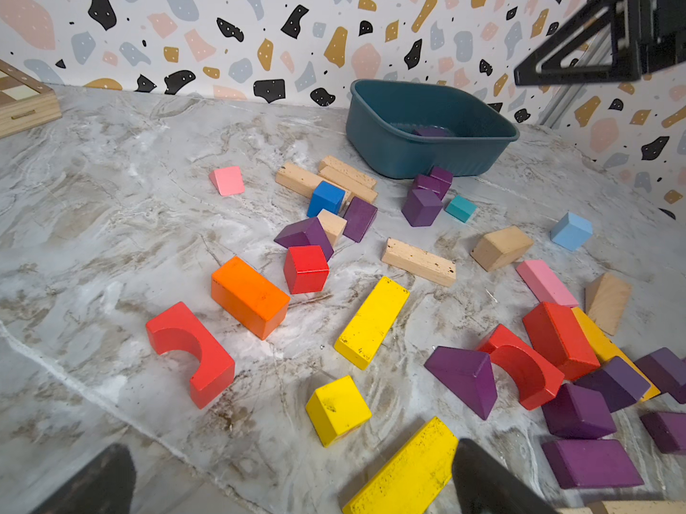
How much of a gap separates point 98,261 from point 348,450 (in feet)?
0.758

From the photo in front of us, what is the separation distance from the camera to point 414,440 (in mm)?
212

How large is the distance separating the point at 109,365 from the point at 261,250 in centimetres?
15.1

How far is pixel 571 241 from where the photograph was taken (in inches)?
18.40

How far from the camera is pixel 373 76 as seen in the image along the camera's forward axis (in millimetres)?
621

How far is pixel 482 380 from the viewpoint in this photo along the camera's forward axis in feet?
0.829

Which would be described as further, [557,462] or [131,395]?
[557,462]

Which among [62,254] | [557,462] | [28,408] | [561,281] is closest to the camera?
[28,408]

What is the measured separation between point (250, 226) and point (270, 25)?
0.355 m

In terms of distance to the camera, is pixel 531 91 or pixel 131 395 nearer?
pixel 131 395

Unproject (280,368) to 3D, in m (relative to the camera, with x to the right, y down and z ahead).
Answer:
(-0.047, 0.077, 0.226)

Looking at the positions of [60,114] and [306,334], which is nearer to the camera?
[306,334]

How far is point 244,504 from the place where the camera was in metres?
0.167

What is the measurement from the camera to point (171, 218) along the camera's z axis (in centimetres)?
28.5

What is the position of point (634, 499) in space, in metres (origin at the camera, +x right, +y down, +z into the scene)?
(0.206, 0.165, 0.258)

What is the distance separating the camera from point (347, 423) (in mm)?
190

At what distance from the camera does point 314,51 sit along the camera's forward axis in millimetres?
549

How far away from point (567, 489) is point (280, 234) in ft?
0.938

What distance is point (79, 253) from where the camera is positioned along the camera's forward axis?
0.229m

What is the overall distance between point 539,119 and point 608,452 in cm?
79.0

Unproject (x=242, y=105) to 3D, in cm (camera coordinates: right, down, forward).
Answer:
(-15.2, -21.0, 46.9)

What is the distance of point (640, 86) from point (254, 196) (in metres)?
0.806

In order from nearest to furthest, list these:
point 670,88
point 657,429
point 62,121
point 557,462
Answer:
point 557,462, point 657,429, point 62,121, point 670,88
